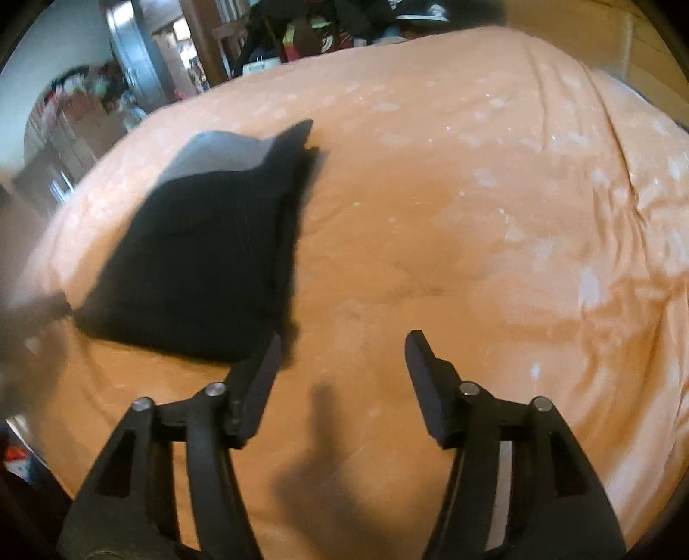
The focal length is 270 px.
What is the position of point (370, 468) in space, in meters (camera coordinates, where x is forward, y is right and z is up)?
(0.111, 0.017, -0.104)

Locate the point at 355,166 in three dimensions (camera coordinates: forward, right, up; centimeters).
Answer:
(26.4, 1.7, 11.3)

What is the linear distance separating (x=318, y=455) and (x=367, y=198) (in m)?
0.205

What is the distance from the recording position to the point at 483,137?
0.858ft

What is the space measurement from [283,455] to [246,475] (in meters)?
0.029

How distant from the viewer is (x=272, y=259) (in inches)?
7.88

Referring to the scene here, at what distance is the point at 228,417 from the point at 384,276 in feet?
0.450

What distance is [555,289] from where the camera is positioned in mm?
148

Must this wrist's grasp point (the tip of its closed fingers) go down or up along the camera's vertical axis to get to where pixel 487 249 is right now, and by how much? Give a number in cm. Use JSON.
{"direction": "up", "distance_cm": 5.4}

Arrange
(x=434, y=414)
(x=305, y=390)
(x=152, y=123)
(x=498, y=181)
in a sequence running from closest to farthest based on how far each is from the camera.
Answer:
(x=434, y=414) < (x=305, y=390) < (x=498, y=181) < (x=152, y=123)

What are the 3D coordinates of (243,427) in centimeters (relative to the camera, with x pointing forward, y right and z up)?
(6.6, -2.9, -4.7)

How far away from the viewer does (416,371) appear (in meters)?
0.097

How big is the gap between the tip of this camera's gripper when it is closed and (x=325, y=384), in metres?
0.033

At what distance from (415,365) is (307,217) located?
169 mm

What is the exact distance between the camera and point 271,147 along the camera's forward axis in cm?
29.7

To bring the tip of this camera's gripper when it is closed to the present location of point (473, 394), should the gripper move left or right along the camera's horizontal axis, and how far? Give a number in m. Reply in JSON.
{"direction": "right", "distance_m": 0.042}

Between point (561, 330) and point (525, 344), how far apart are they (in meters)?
0.035

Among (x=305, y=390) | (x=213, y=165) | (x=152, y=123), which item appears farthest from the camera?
(x=152, y=123)

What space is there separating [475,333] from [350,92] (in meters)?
0.471

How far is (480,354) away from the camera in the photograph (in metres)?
0.135

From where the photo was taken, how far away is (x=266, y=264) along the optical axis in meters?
0.195

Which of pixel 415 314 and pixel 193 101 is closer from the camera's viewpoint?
pixel 415 314

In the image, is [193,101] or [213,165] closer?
[213,165]

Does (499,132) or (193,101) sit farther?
(193,101)

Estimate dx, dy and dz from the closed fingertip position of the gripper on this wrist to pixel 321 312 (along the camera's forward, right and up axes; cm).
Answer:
(4.4, -1.3, 1.0)

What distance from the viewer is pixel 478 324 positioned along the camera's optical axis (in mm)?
146

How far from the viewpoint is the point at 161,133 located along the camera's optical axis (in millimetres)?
618
